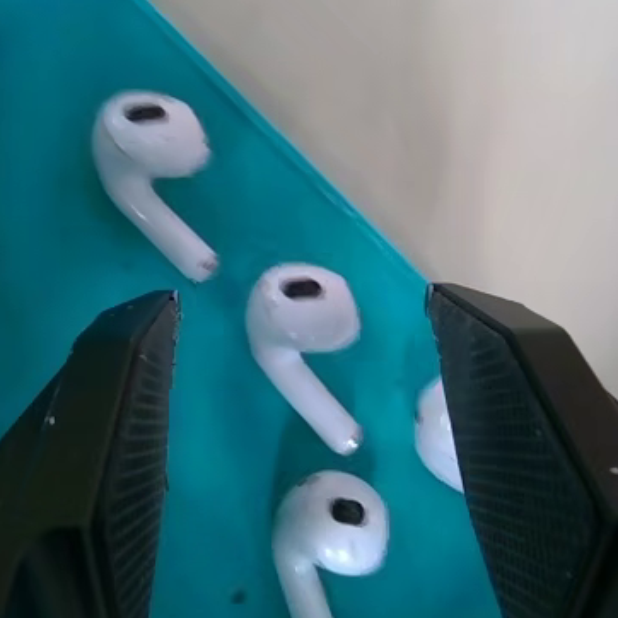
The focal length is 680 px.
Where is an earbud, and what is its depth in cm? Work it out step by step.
Position in the image: (333, 518)
Edges: (277, 566), (378, 566)
Size in pixels = 378 - 277 = 101 px
Real size: about 1.6 cm
Depth = focal length * real size / size in pixels = 680 * 1.6 / 101 = 10.8 cm
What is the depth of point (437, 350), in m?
0.120
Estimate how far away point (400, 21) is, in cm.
13.7
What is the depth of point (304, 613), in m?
0.103
